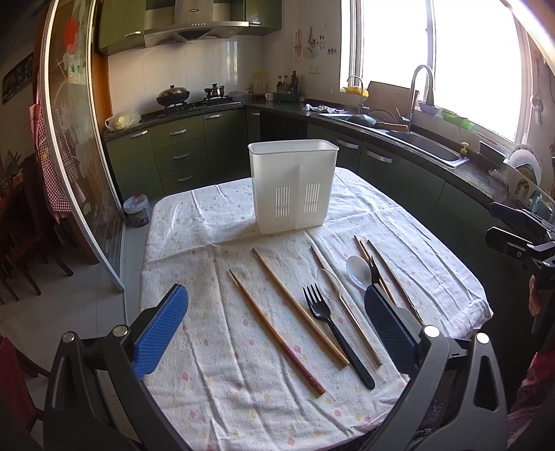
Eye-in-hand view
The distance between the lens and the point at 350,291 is 29.7 centimeters.
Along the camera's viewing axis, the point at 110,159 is 131.0 centimeters out.
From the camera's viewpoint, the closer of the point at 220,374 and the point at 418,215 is the point at 220,374.
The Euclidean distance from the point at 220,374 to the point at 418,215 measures 82.0 centimeters.
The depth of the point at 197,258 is 35.0 centimeters.
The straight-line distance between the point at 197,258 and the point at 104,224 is 122.6 centimeters.
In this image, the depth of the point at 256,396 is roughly 18.2 centimeters.
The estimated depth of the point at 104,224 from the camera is 107.3 centimeters.
